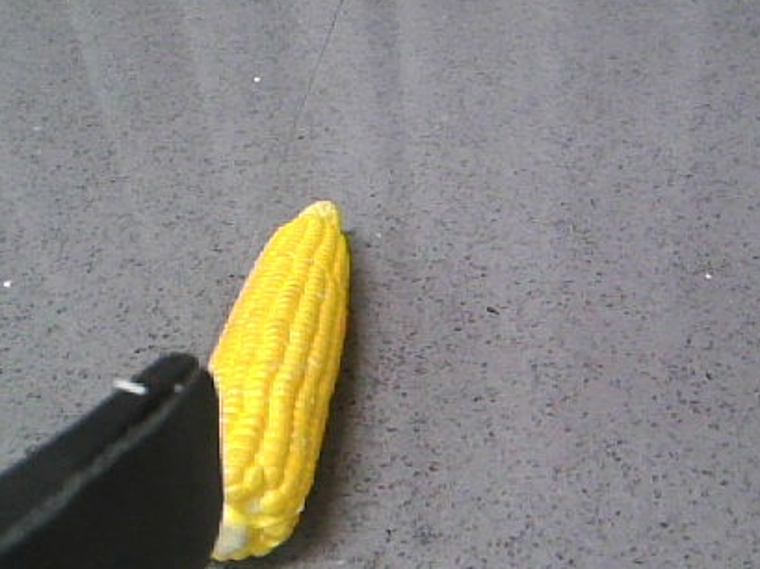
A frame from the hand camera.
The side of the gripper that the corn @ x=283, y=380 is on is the left.
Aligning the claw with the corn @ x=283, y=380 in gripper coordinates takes 0.08 metres left and 0.12 metres down.
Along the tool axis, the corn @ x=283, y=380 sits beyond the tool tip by 0.18 metres.
